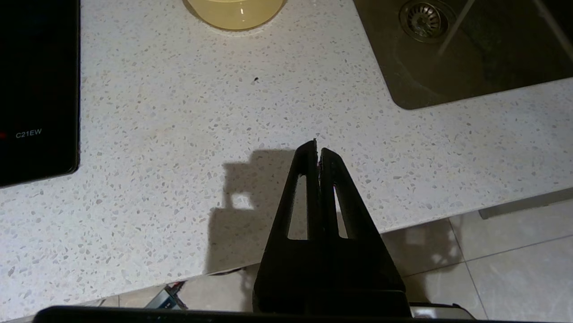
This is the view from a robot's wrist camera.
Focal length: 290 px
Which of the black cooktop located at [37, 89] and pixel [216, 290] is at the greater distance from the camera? Pixel [216, 290].
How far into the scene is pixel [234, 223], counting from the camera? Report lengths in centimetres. 24.0 centimetres.
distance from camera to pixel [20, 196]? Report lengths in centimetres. 24.6 centimetres.
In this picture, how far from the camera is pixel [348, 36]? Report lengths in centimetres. 30.0 centimetres.
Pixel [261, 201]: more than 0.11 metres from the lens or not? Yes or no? Yes.
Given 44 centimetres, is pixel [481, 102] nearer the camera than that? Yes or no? Yes.
